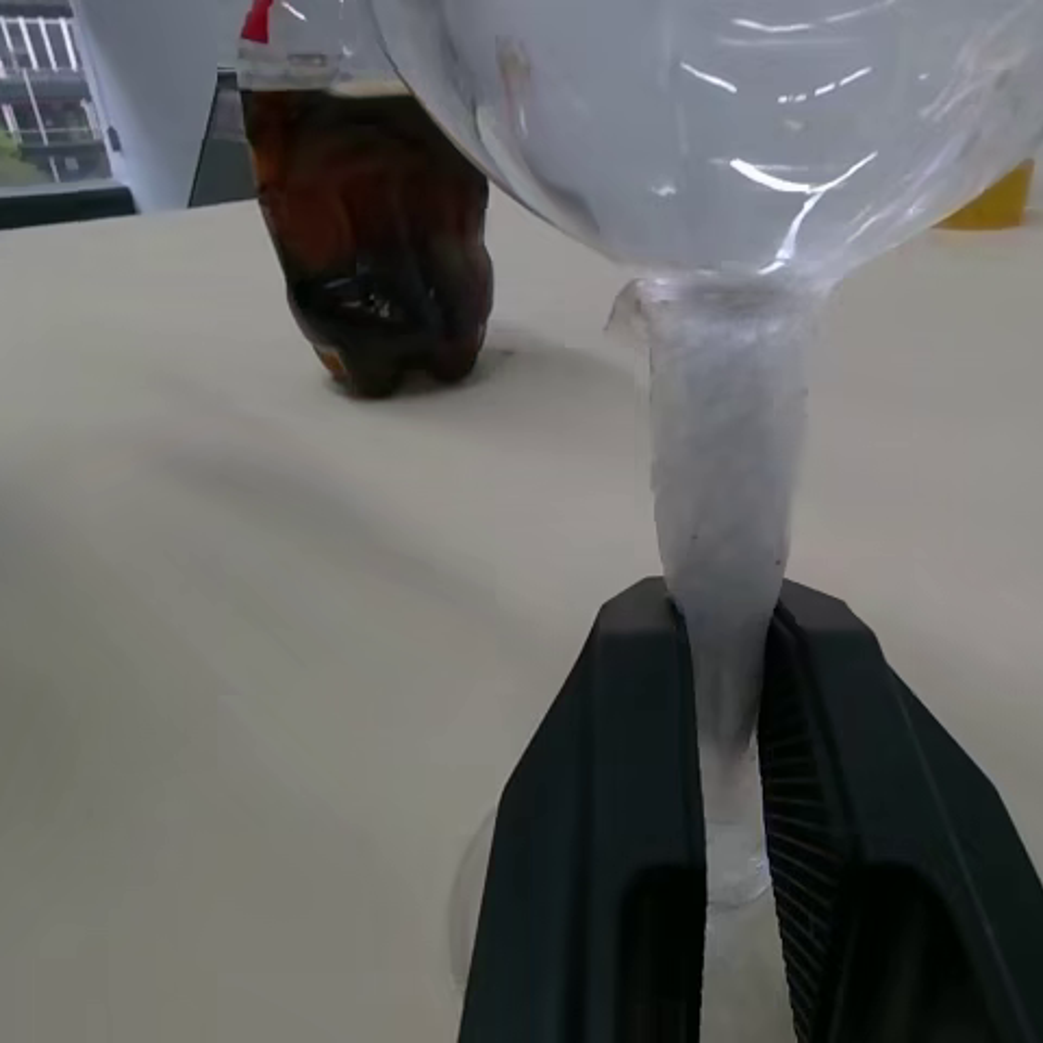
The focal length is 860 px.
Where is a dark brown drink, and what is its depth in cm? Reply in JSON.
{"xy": [374, 240], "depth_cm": 26.7}
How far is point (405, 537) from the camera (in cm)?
23.0
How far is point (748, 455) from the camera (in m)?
0.077
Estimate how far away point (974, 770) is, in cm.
6.8
